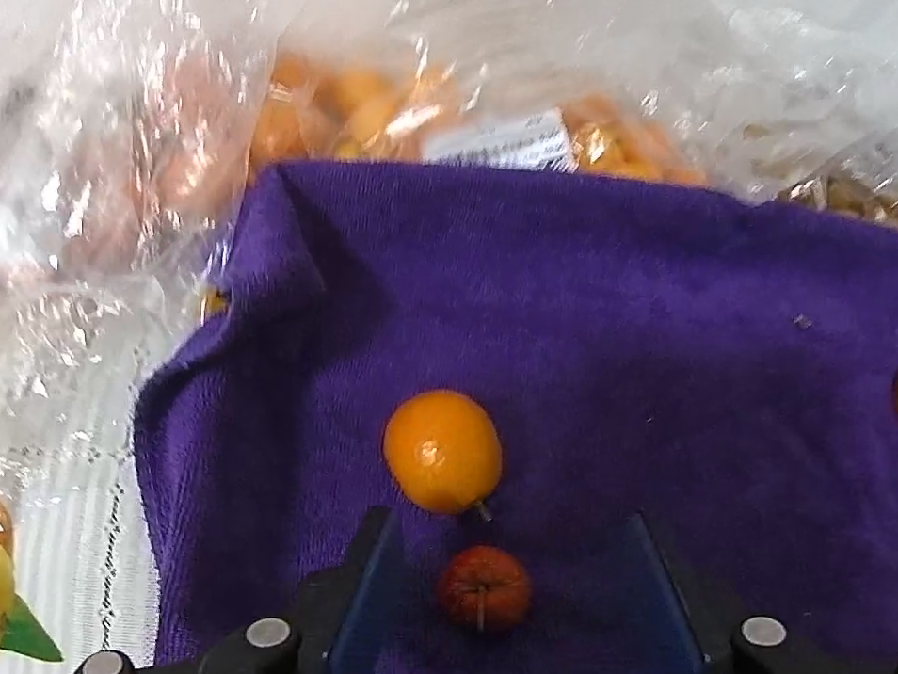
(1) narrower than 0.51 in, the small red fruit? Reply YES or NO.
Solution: NO.
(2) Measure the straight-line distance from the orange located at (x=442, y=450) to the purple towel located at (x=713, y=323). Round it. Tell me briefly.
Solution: About 5 in apart.
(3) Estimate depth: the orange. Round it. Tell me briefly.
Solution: Maybe 6 in.
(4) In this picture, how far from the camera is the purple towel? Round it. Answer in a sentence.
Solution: The depth is 9 in.
